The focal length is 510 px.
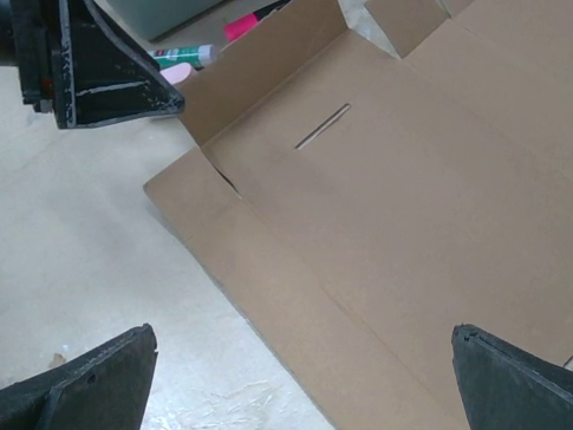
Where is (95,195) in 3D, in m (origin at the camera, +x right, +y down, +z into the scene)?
(-0.172, -0.017, 0.471)

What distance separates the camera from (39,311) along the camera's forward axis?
0.432 m

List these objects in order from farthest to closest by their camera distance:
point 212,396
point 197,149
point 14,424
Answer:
point 197,149 → point 212,396 → point 14,424

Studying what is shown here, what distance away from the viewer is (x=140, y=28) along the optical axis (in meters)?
0.514

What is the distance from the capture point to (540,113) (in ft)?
1.273

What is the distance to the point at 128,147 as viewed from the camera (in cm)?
48.6

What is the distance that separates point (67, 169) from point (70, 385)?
1.434 ft

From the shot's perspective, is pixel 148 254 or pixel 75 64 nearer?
pixel 75 64

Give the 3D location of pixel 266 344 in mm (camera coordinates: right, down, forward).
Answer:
(-14, 93, 367)

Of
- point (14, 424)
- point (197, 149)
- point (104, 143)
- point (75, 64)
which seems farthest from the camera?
point (104, 143)

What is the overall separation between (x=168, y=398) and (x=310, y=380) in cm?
10.5

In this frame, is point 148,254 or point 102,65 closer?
point 102,65

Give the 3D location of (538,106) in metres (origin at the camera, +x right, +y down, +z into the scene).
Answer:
(0.196, -0.084, 0.391)

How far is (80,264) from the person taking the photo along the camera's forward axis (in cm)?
44.2

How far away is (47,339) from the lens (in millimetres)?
417

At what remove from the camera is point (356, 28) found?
477mm

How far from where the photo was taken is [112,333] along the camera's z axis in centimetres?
40.4

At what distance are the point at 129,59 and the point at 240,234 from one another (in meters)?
0.153

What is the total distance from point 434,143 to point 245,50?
0.561 feet

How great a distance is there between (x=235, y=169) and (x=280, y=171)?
4.1 cm

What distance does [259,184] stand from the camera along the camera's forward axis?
1.405 ft

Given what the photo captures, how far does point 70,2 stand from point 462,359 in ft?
0.920

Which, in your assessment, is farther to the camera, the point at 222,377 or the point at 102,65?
the point at 222,377
